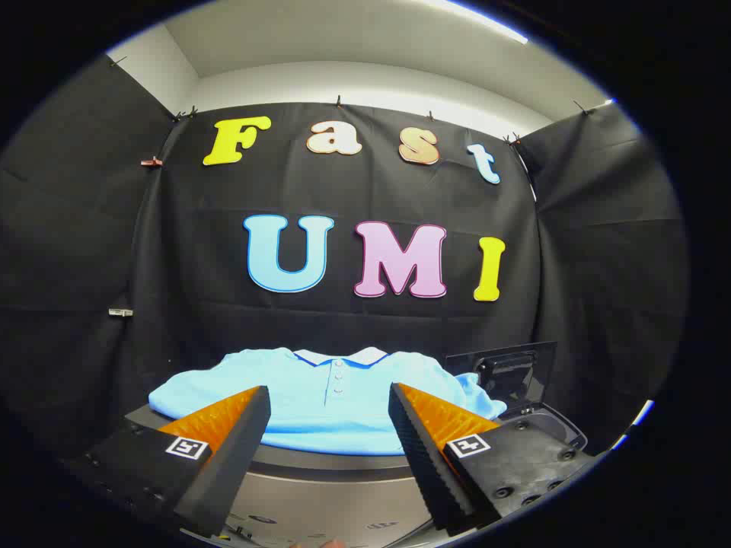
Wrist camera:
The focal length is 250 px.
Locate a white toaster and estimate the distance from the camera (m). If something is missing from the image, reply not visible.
not visible
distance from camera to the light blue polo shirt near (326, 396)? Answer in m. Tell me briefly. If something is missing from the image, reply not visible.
In camera coordinates, the light blue polo shirt near (326, 396) has a depth of 0.255 meters.
